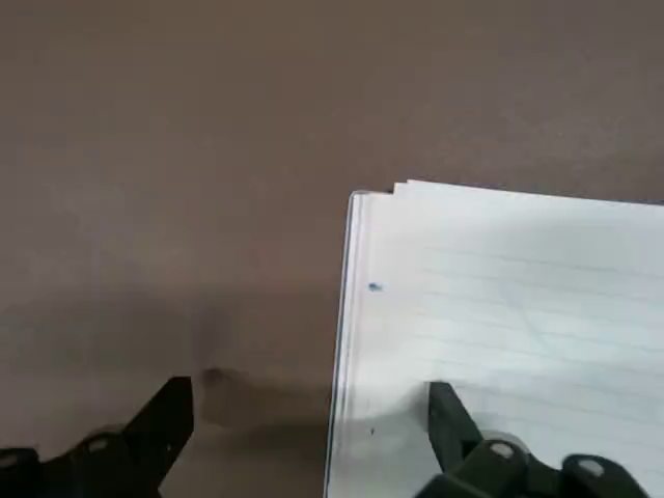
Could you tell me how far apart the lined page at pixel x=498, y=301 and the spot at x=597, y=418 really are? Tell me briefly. Approximately 5.3 centimetres.
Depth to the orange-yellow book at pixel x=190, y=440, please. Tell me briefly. This photo doesn't show any orange-yellow book.
